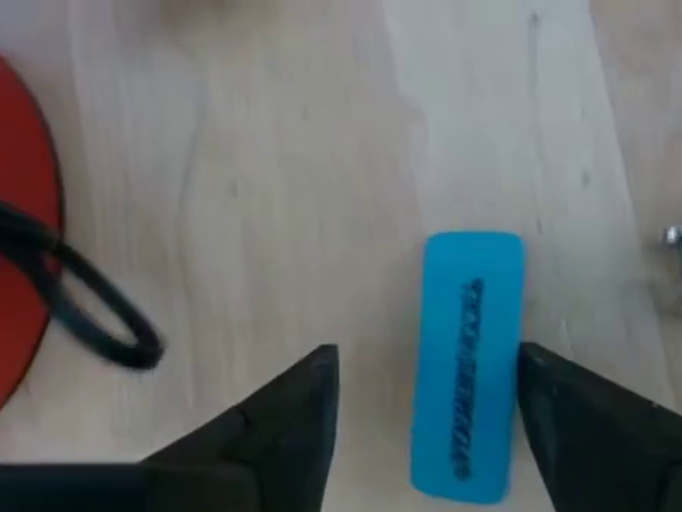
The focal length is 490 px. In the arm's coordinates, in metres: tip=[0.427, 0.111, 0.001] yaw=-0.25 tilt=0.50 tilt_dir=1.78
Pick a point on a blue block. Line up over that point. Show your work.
Blue block: pixel (467, 361)
Going straight down, the gripper lands at: (424, 361)
Error right in the picture: about 0.010 m
Error up in the picture: about 0.001 m
Picture right, in the arm's axes = (cos(yaw), sin(yaw)) = (cos(-0.25), sin(-0.25)) = (0.969, -0.247)
Picture up, in the arm's axes = (-sin(yaw), cos(yaw)) = (0.247, 0.969)
Move = error right * picture right + error up * picture up = 0.010 * (0.969, -0.247) + 0.001 * (0.247, 0.969) = (0.010, -0.002) m
Goal = tip + move = (0.427, 0.111) + (0.010, -0.002) = (0.437, 0.109) m
Distance to move = sqrt(0.010^2 + (-0.002)^2) = 0.010 m
Lined up before moving (within 0.02 m)? 0.010 < 0.02, so yes
